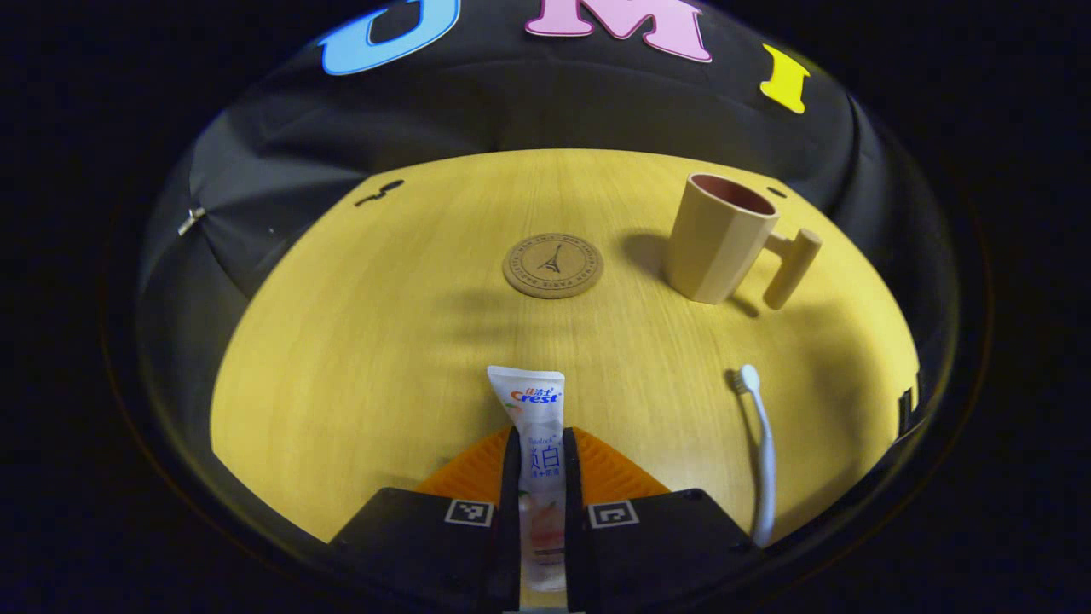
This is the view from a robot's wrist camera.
teleop here, will the round brown coaster fit between the pads at 1.7 inches open?
Options: No | Yes
No

